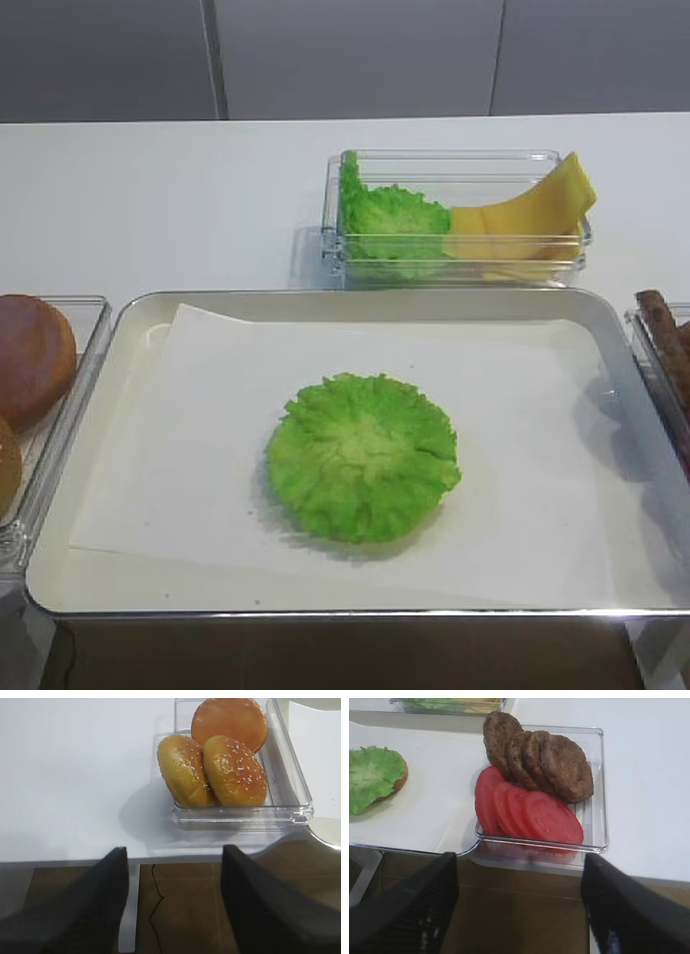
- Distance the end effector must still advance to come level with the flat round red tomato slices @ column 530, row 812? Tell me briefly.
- Close to 15.1 cm.
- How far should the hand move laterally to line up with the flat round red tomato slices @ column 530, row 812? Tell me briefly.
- Maybe 1.1 cm to the right.
